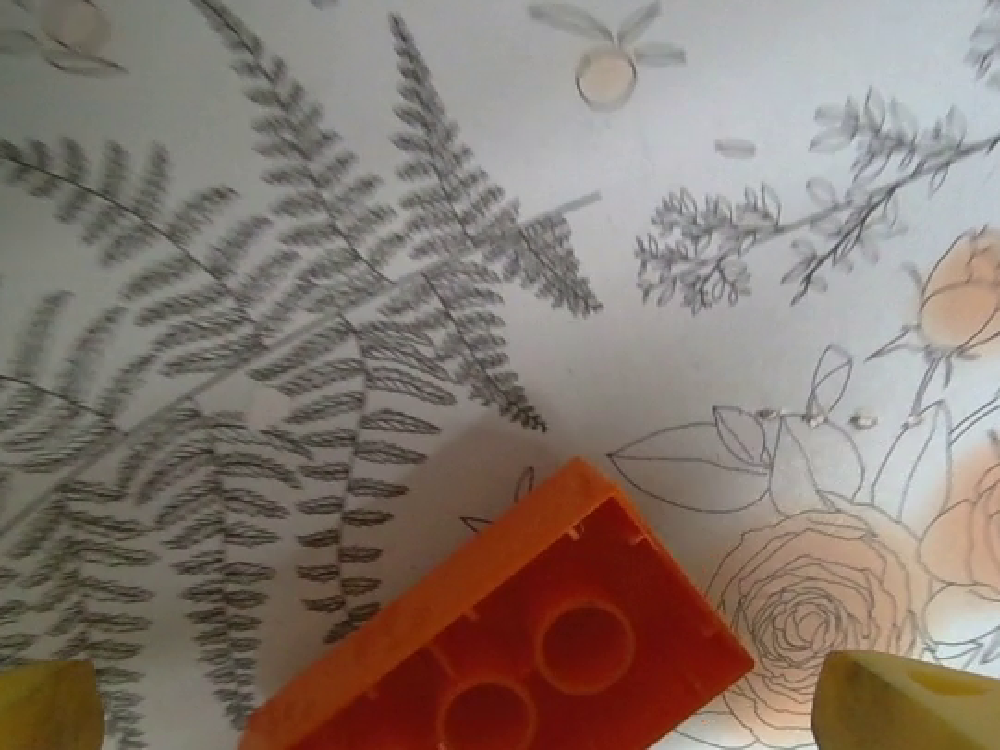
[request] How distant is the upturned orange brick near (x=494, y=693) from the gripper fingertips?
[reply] 5 millimetres.
